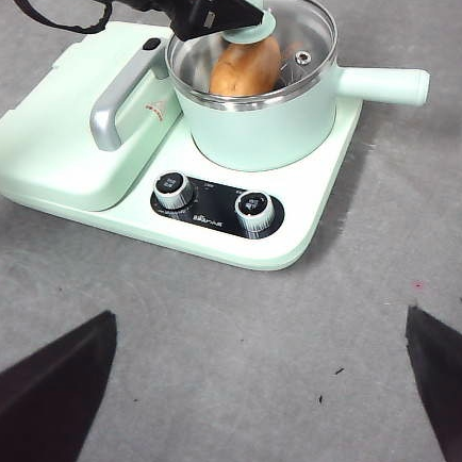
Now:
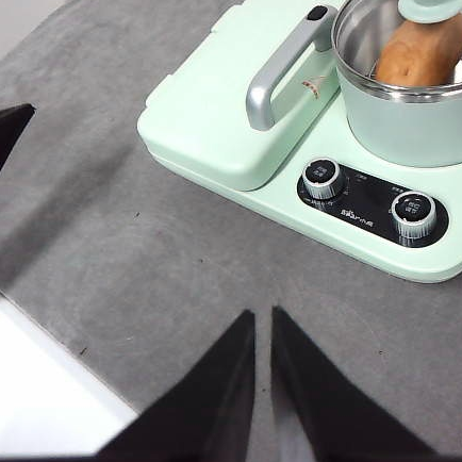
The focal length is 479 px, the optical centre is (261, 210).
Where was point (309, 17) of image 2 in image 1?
[144, 47]
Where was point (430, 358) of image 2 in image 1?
[285, 336]
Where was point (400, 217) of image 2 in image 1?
[244, 214]
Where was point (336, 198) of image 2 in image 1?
[188, 206]
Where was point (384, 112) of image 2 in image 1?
[221, 122]
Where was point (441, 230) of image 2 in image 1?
[279, 220]
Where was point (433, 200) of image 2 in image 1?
[269, 196]
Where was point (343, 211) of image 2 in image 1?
[195, 216]
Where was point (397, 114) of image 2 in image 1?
[232, 123]
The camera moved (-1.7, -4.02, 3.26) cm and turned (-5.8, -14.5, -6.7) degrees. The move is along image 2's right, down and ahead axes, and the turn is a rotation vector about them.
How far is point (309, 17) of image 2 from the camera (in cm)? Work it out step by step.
In image 1: (144, 47)
Lens distortion: small
With the camera's turn undone = (144, 47) rotated by (5.8, 14.5, 6.7) degrees = (288, -10)
Parallax in y = -10 − 17 = -27 px
Pixels from centre = -10 − 210 = -220 px
Depth = (focal length × move down − pixels from centre × move ahead) ÷ parallax = (479 × (-4.02) − (-220) × 3.26) ÷ (-27) = (-1925.58 − (-717.2)) ÷ (-27) = -1208.38 ÷ (-27) = 44.8 cm
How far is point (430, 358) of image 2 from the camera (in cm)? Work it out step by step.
In image 1: (285, 336)
Lens distortion: small
With the camera's turn undone = (285, 336) rotated by (5.8, 14.5, 6.7) degrees = (396, 299)
Parallax in y = 299 − 358 = -59 px
Pixels from centre = 299 − 210 = 89 px
Depth = (focal length × move down − pixels from centre × move ahead) ÷ parallax = (479 × (-4.02) − 89 × 3.26) ÷ (-59) = (-1925.58 − 290.14) ÷ (-59) = -2215.72 ÷ (-59) = 37.6 cm
